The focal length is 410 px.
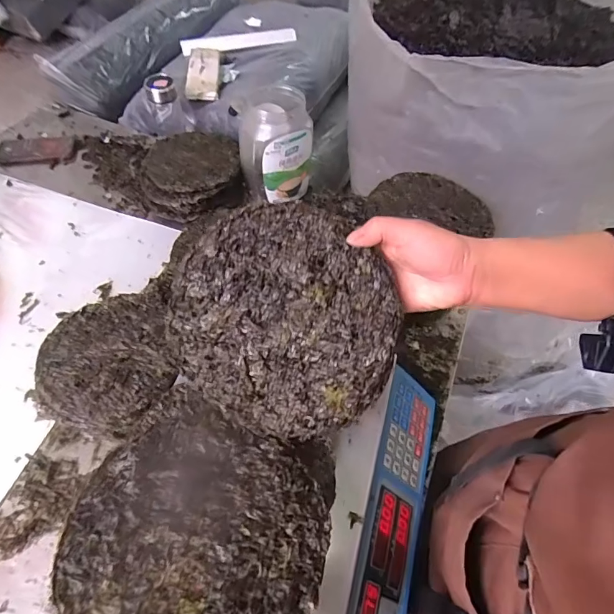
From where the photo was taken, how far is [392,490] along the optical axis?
17.97 inches

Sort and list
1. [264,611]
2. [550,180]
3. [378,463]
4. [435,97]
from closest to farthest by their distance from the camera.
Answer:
[264,611] → [378,463] → [435,97] → [550,180]

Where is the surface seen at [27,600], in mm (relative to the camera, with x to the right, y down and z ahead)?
(-334, 351, 494)

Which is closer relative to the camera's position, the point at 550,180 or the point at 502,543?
the point at 502,543

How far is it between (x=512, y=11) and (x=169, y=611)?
0.974m

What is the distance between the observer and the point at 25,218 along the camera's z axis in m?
0.824

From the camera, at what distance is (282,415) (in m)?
0.370

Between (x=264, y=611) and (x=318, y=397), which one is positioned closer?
(x=264, y=611)

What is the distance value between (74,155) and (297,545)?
0.974 m

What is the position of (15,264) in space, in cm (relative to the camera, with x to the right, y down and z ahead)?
(-53.6, -7.9, 75.1)

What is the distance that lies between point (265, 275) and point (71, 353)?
375mm

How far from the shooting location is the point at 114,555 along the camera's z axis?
0.984 feet

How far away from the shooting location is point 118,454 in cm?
34.9

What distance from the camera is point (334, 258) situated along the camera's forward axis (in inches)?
13.37

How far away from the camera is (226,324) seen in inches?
14.34

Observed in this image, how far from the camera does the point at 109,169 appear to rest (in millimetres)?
926

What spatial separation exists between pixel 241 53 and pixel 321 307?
3.133 ft

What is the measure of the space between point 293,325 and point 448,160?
0.546 metres

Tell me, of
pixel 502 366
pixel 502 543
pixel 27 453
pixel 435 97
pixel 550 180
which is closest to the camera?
pixel 502 543

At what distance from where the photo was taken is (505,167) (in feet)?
2.348

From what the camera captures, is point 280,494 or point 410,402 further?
point 410,402

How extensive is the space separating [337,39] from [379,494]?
51.18 inches

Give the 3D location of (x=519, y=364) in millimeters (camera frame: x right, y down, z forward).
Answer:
(650, 177, 1275)
